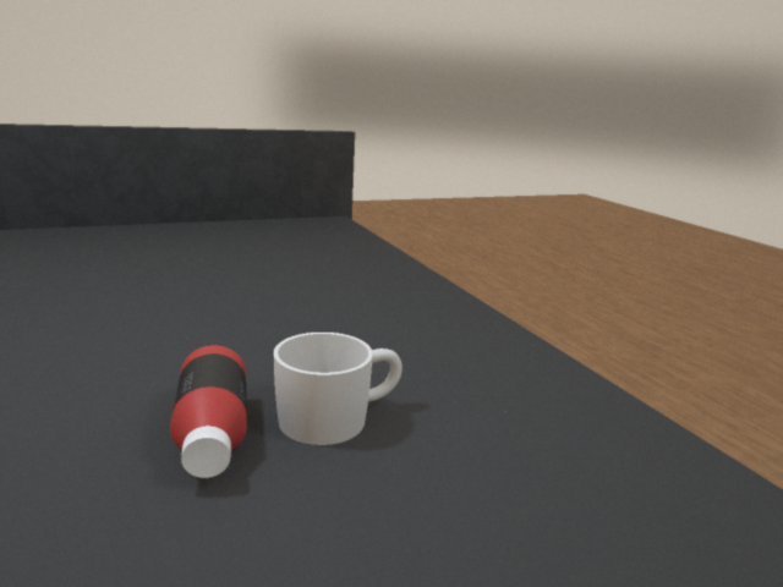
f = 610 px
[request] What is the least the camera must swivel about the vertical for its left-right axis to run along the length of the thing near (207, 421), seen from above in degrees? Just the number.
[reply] 77
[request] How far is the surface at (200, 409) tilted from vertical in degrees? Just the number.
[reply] 59
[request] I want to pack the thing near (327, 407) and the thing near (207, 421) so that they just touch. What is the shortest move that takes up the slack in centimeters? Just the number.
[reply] 2.2
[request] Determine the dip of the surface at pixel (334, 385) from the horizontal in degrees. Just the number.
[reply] 89
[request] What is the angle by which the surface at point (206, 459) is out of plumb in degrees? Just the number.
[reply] 0
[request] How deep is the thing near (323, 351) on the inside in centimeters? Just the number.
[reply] 5.3
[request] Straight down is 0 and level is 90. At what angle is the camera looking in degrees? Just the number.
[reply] 70
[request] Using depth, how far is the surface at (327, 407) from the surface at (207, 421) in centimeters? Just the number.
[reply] 8.5
